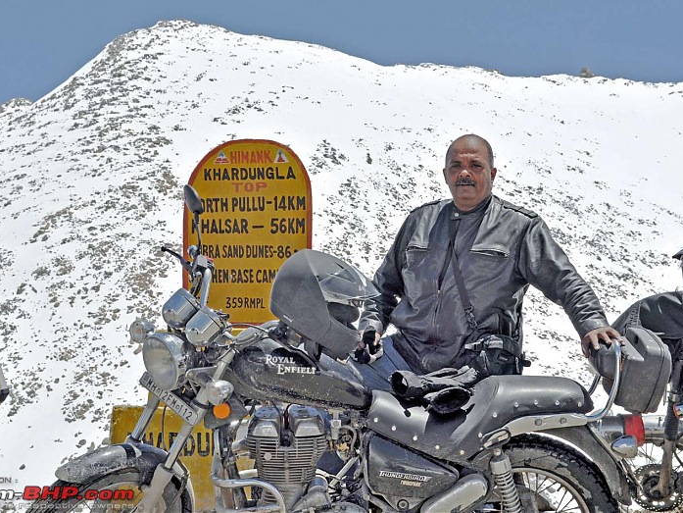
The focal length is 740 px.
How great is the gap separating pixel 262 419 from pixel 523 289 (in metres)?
1.62

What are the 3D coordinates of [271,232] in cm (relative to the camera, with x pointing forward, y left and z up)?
(591, 55, 19)

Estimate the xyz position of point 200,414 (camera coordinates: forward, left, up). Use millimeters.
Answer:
(3049, 579, -647)

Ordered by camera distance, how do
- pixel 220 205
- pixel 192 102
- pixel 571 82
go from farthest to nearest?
1. pixel 571 82
2. pixel 192 102
3. pixel 220 205

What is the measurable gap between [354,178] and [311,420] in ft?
74.3

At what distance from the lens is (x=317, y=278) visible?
308cm

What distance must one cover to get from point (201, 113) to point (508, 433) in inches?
1134

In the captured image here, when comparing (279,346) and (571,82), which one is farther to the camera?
(571,82)

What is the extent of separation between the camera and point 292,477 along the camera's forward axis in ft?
10.0

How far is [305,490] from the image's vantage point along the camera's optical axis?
3088mm

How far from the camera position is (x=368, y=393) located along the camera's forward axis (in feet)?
10.5

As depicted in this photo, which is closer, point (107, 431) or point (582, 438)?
point (582, 438)

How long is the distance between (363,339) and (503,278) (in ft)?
2.58

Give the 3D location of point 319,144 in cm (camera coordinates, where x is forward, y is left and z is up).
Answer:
(2858, 83, 430)

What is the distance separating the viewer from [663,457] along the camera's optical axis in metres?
4.48

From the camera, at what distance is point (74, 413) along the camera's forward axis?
9354 mm

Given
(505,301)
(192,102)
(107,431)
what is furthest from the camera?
(192,102)

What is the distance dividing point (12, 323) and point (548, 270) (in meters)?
11.7

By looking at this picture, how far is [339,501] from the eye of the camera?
125 inches

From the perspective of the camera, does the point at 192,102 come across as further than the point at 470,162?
Yes

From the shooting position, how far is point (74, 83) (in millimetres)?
34821

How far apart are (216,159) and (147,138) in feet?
69.6

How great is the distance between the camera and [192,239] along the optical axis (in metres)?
6.75
